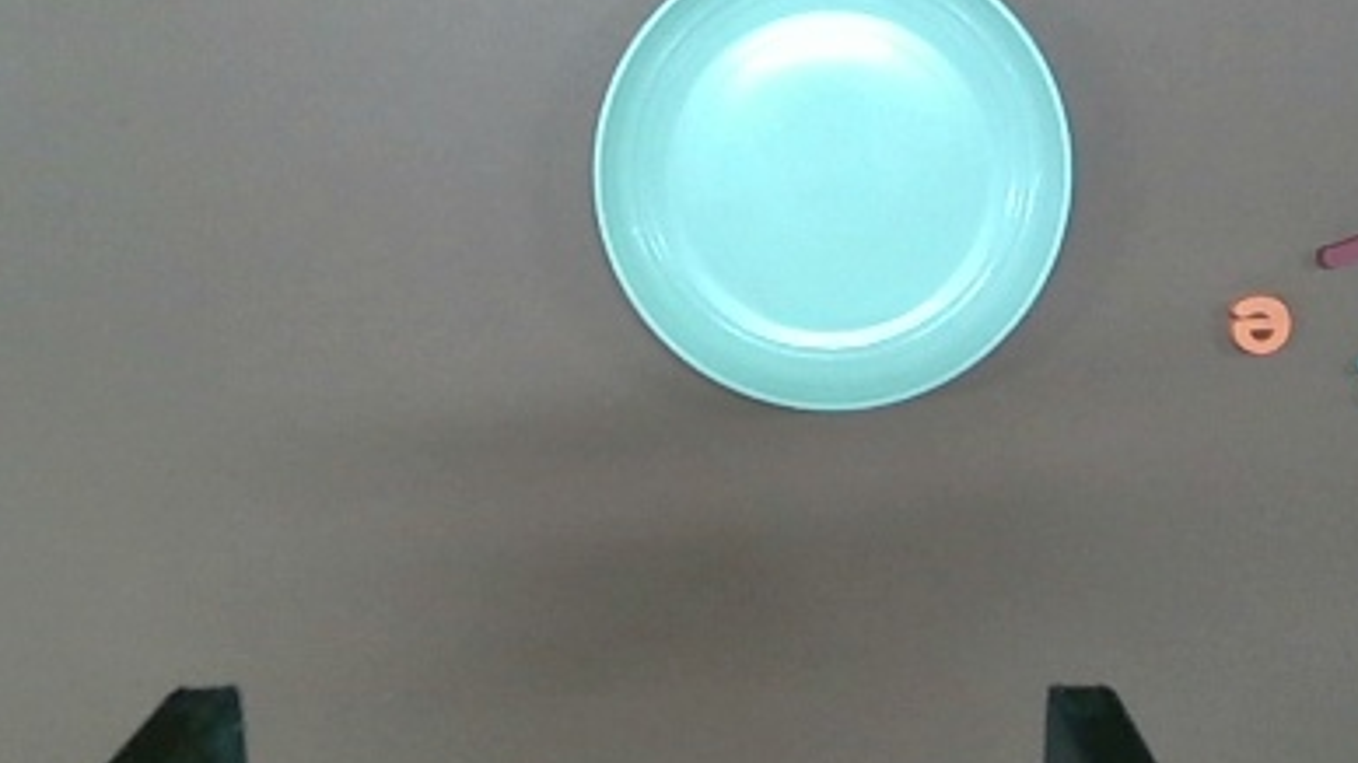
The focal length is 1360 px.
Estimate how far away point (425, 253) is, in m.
0.589
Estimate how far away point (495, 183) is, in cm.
58.6
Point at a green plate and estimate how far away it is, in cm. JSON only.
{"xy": [831, 169], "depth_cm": 57.8}
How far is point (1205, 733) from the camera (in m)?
0.605
